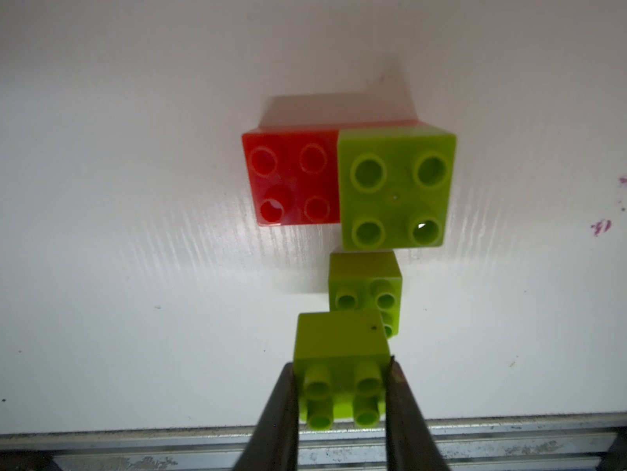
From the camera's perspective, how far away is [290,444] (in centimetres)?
8.0

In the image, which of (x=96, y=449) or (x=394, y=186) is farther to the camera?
(x=96, y=449)

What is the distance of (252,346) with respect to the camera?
0.154 m

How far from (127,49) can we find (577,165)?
18.4cm

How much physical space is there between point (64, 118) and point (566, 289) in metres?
0.240

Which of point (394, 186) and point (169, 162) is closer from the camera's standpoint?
point (394, 186)

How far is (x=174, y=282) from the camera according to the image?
139 millimetres

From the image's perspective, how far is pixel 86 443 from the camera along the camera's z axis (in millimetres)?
194

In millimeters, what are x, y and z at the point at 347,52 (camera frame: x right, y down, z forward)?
(13, -62, 94)

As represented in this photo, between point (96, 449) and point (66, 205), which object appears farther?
point (96, 449)

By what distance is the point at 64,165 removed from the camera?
119mm

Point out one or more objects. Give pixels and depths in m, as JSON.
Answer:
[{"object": "ribbed aluminium rail", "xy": [528, 444], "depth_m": 0.180}, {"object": "small lime-green square plastic brick", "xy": [338, 340], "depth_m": 0.089}, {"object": "long glossy red brick", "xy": [290, 183], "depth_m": 0.090}]

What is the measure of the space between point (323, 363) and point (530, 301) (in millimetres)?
123

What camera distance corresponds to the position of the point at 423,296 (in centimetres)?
13.4

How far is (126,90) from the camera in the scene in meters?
0.105

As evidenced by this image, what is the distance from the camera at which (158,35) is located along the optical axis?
0.319 ft

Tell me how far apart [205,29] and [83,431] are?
238 mm

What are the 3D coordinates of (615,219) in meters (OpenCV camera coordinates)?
(0.144, -0.007, 0.110)
